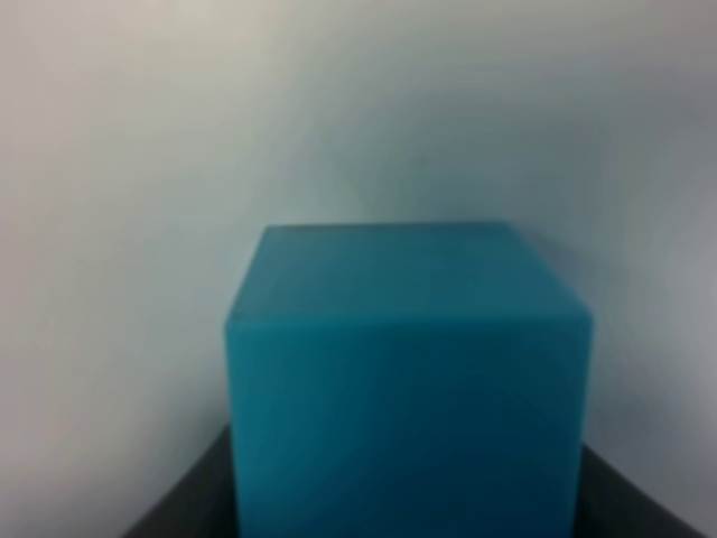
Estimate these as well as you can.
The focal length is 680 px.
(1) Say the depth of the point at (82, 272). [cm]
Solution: Its depth is about 12.2cm.
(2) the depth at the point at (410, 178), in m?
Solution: The depth is 0.121m.
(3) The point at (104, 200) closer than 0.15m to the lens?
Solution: yep
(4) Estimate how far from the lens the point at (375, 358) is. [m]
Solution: That's 0.089m.
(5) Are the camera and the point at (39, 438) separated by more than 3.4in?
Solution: yep
